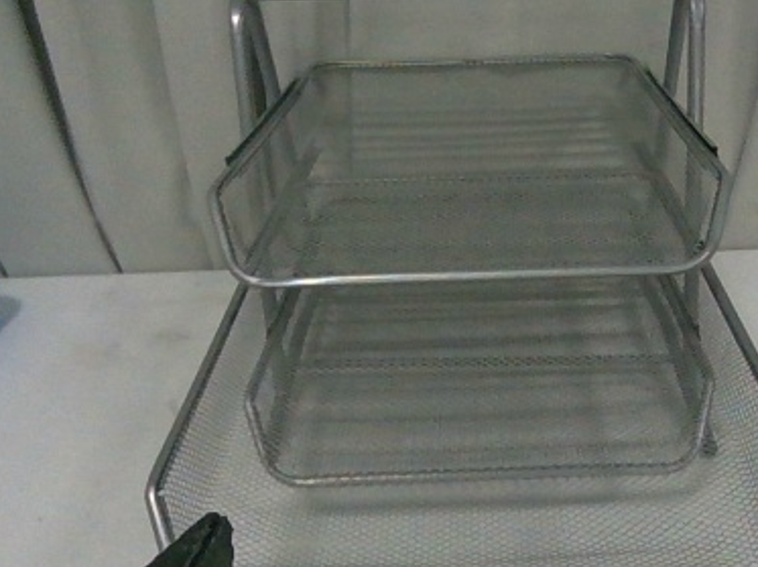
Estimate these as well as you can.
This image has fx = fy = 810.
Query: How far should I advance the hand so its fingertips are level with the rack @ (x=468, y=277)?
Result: 11.0 inches
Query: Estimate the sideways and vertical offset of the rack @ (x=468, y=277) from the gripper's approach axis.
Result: left: 0.3 inches, then down: 4.1 inches
